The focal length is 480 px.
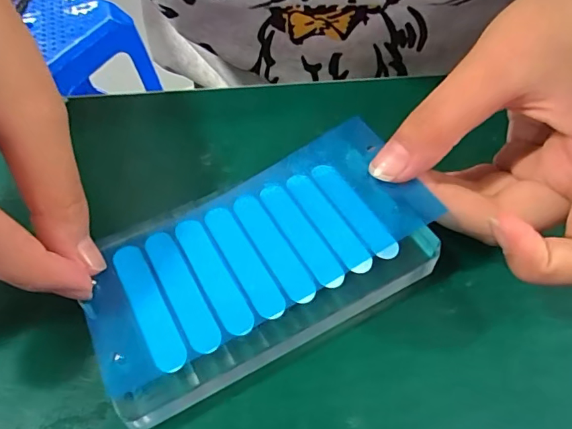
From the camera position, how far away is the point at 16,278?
141 mm

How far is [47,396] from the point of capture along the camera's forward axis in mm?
155

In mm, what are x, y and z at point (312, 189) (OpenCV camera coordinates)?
(11, -10, 195)

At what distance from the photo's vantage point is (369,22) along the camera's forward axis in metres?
0.27

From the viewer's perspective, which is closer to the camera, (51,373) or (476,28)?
(51,373)

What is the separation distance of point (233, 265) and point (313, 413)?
57 mm

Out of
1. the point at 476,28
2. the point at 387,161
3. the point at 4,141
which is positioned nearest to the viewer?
the point at 4,141

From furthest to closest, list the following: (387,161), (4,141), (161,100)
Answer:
(161,100), (387,161), (4,141)

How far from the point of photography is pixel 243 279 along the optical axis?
0.557 ft

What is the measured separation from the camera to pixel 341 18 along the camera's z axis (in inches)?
10.44

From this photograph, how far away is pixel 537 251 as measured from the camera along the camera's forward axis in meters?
0.15

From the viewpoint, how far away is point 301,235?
182mm

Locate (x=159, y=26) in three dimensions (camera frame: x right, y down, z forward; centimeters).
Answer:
(-8.7, -13.0, 33.1)

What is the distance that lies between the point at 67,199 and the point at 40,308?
0.146 feet

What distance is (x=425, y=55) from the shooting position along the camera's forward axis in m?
0.29

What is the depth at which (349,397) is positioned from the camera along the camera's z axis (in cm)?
15.6

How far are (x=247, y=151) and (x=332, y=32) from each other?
0.10m

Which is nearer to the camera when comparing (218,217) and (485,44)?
(485,44)

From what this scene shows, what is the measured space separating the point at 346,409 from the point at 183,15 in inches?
8.04

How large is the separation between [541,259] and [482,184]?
1.81 inches

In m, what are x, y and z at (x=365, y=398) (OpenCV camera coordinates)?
(0.026, 0.060, 0.156)

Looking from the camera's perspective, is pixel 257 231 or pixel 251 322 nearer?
pixel 251 322

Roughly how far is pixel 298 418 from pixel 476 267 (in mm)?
88
